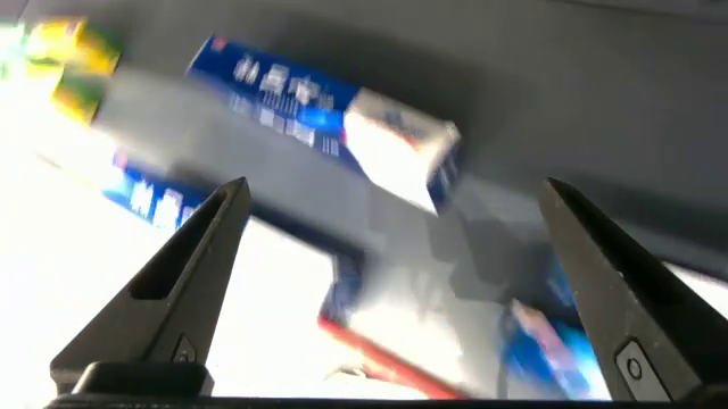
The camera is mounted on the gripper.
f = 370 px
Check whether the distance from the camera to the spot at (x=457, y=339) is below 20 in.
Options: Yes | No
Yes
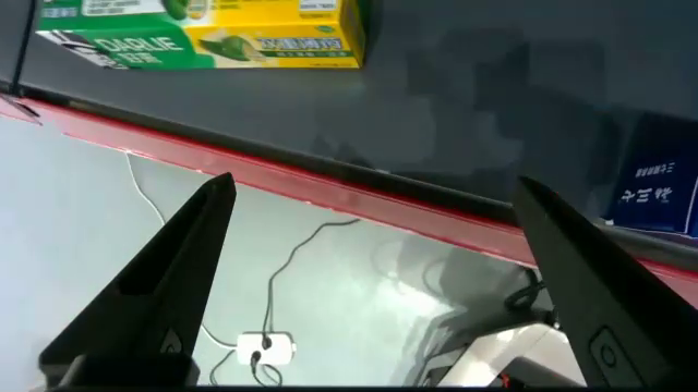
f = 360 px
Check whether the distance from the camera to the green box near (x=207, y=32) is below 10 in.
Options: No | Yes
Yes
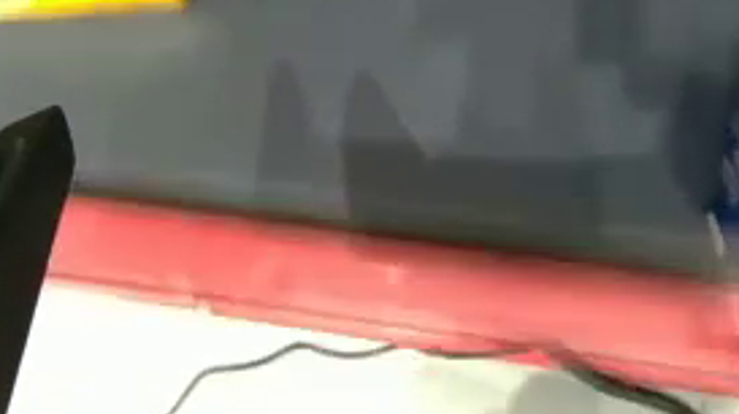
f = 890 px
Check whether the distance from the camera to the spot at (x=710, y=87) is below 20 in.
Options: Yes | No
Yes
